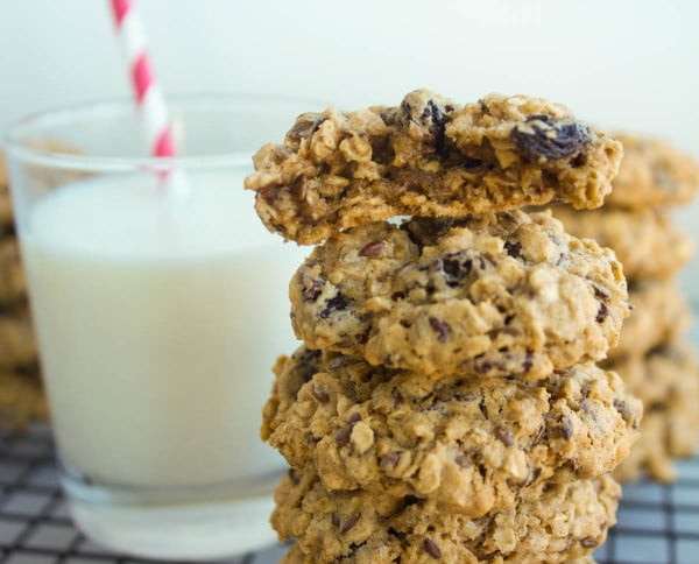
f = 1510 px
Q: Tell me whether the broken cookie half is closer to the camera than the spot at x=112, y=437. Answer yes or no.
A: yes
Q: how far away is the golden brown cookie located at x=444, y=428 from the camera in this shot
Tell me briefly.
A: The distance from the camera to the golden brown cookie located at x=444, y=428 is 261 millimetres.
Q: Does the camera see the spot at x=353, y=174 from a shorter distance than the spot at x=225, y=310? Answer yes or no.
A: yes
